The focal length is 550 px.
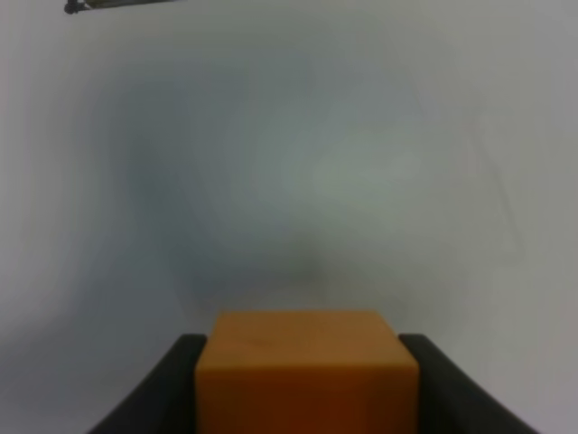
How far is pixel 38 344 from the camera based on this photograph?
154 mm

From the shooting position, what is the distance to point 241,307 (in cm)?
17.0

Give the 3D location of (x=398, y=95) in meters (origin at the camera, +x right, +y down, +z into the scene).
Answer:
(0.034, -0.041, 0.179)

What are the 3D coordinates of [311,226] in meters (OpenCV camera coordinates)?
(0.005, 0.002, 0.174)

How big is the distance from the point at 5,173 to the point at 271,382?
0.324 ft

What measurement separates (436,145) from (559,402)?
10.6 centimetres

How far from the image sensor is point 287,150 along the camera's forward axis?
6.71 inches

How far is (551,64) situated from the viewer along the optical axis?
0.636 ft

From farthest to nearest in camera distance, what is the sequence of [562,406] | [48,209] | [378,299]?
[562,406]
[378,299]
[48,209]

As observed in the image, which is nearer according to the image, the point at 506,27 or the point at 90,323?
the point at 90,323

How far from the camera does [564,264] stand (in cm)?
20.0

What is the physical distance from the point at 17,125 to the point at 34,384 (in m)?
0.072

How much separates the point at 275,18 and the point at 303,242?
69 millimetres

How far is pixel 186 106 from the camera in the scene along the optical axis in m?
0.162

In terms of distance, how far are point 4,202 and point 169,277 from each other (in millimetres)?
49

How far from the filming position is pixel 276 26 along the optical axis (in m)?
0.168

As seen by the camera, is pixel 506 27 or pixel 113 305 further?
pixel 506 27

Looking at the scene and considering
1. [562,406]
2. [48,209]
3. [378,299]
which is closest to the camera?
[48,209]

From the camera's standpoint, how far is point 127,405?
0.288ft

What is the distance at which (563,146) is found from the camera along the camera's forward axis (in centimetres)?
19.7

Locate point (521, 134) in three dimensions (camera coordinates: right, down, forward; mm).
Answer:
(79, -30, 192)

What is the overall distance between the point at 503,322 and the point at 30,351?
152mm

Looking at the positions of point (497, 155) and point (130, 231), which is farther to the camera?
point (497, 155)
